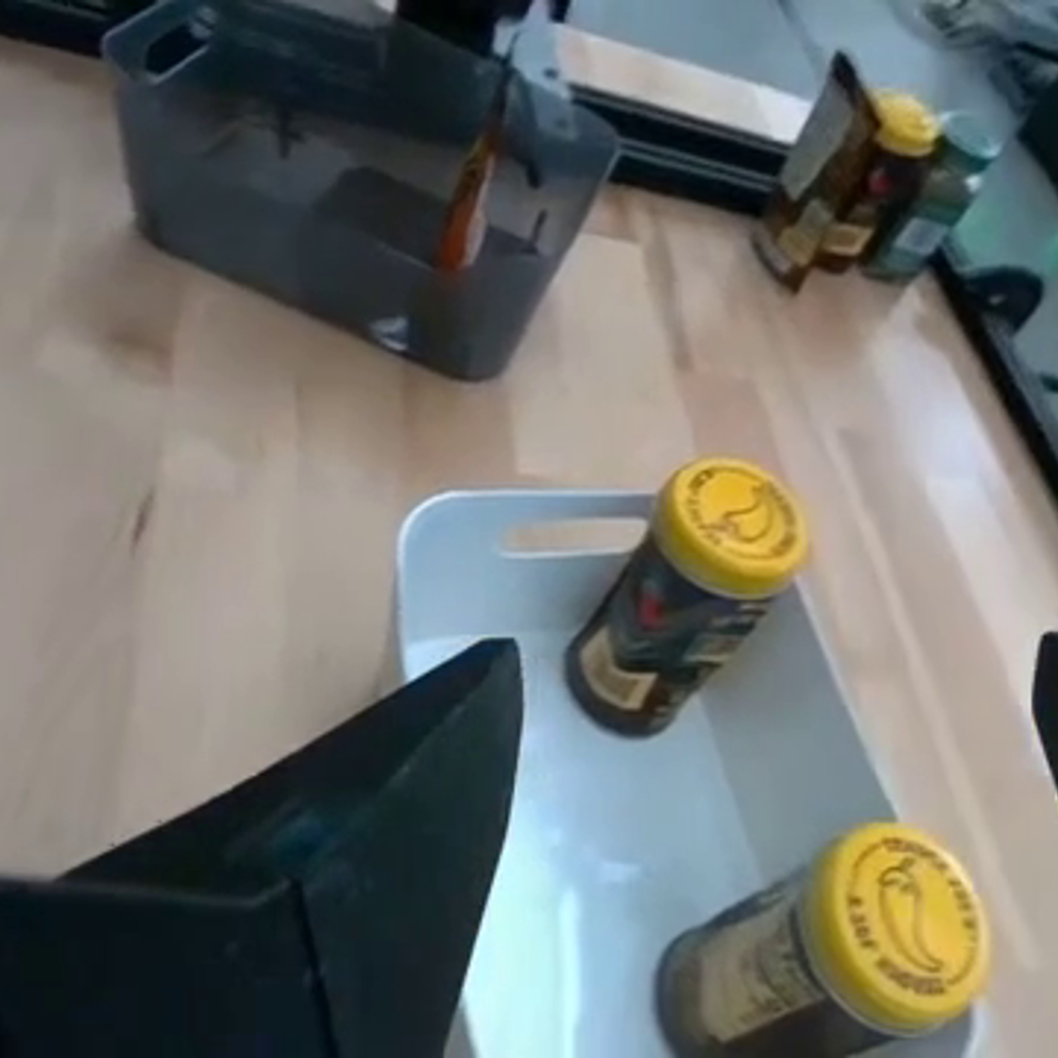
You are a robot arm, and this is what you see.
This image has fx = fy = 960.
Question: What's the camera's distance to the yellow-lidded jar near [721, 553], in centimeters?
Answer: Approximately 29 cm.

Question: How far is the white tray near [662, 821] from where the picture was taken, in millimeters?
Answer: Approximately 346 mm.

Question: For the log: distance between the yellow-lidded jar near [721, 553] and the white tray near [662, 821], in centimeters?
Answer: Approximately 12 cm.

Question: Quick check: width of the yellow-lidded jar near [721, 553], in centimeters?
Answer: Approximately 5 cm.

